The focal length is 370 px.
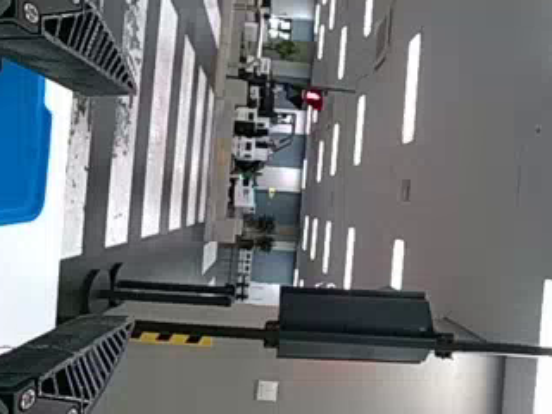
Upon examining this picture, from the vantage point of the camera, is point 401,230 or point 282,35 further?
point 282,35

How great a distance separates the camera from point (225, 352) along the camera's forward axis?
230.5cm

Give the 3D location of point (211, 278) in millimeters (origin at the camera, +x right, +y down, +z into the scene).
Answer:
(-1227, 1361, 7100)

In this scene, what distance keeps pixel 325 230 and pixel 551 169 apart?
6.625 meters

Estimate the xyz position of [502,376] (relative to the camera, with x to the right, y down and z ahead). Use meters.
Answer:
(1.444, 1.084, 2.371)

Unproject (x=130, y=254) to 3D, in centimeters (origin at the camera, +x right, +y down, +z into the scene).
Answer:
(-112.7, 36.7, 288.1)

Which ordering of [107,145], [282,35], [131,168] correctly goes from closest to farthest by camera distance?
[107,145]
[131,168]
[282,35]

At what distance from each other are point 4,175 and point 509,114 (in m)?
2.976

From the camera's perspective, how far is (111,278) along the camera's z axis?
254.5 cm

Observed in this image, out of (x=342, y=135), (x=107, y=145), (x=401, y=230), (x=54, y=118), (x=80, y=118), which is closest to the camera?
(x=54, y=118)

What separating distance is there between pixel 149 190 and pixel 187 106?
1.644 meters

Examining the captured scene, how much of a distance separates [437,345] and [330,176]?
23.595ft

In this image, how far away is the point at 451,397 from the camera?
92.26 inches

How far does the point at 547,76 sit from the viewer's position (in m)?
2.242

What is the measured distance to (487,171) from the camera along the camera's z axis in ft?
9.135

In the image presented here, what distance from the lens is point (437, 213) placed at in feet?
11.601

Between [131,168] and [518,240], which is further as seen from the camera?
[131,168]

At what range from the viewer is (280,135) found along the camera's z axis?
10.558 meters

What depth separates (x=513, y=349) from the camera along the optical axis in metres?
1.623

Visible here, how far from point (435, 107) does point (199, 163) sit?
10.596 feet

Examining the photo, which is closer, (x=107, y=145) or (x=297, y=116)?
(x=107, y=145)

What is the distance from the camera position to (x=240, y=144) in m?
8.519

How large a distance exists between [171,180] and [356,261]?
356.1 centimetres
